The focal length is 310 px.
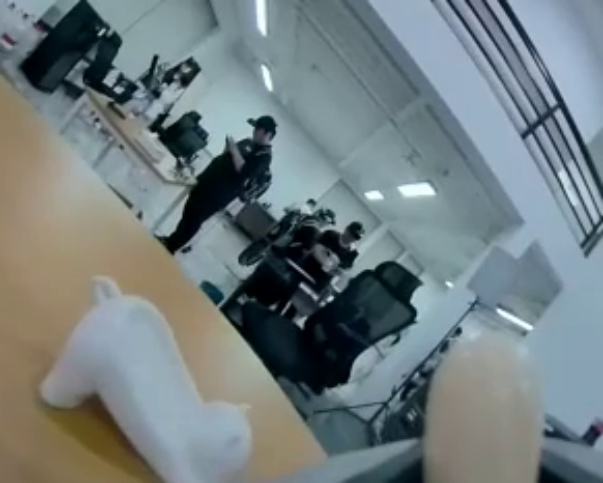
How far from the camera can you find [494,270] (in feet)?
5.748

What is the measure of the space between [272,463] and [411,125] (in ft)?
10.997

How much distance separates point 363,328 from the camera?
63.31 inches

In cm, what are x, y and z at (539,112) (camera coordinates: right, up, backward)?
(199.3, 129.0, -219.4)

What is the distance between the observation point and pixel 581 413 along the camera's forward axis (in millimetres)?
1311

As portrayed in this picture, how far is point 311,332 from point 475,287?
1.103 m

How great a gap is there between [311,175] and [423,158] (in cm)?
266.1

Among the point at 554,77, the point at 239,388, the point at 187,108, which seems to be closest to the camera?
the point at 239,388

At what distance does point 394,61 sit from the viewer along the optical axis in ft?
8.319

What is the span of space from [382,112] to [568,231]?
2.385m

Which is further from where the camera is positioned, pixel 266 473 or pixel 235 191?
pixel 235 191

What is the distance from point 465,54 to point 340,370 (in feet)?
7.757

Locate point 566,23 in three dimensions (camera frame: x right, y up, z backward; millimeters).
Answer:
(2298, 2393, -2086)

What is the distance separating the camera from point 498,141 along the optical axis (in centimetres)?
208.2

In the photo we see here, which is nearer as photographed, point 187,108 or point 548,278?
point 548,278

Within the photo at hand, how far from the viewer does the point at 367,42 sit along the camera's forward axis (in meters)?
2.681

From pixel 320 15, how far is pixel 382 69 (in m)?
0.902

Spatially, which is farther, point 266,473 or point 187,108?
point 187,108

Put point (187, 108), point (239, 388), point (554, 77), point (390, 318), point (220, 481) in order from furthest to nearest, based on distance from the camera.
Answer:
point (187, 108) > point (554, 77) > point (390, 318) > point (239, 388) > point (220, 481)

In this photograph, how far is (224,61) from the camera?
559.3 cm

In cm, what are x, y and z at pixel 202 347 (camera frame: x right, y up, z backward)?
(-13.3, -12.9, -41.7)

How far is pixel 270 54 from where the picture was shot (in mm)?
4909

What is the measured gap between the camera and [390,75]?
276.6 centimetres
